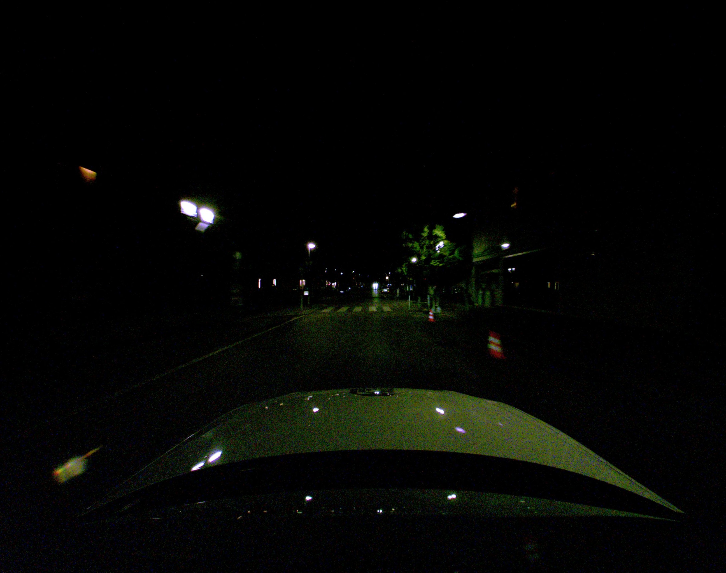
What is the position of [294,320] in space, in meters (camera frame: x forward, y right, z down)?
(12.70, -3.44, 1.64)

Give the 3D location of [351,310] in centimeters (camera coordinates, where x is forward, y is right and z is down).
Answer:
(1762, -108, 166)

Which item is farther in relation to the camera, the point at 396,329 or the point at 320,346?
the point at 396,329

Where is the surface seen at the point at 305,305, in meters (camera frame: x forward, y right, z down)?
(22.25, -5.13, 1.69)

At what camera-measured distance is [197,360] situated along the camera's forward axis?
19.2ft

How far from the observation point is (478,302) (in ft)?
62.7

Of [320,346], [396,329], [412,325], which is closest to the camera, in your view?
[320,346]

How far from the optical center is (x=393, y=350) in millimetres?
6609

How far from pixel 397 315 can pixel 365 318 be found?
2071 millimetres

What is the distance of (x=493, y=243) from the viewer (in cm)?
1633

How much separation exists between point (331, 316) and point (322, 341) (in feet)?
20.7

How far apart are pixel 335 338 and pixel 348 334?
2.47 ft

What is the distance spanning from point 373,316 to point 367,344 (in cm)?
663

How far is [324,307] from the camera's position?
68.2ft

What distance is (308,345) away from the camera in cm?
726

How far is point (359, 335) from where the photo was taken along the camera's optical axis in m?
8.73

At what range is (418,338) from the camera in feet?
26.3

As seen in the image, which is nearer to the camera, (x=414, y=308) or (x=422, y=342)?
(x=422, y=342)

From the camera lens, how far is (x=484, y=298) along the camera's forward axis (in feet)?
63.2

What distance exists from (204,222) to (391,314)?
9.74 m

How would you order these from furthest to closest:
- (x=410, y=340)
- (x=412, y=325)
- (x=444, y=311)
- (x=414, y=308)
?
1. (x=414, y=308)
2. (x=444, y=311)
3. (x=412, y=325)
4. (x=410, y=340)

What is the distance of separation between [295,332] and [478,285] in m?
13.7

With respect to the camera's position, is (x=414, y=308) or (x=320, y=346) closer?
(x=320, y=346)
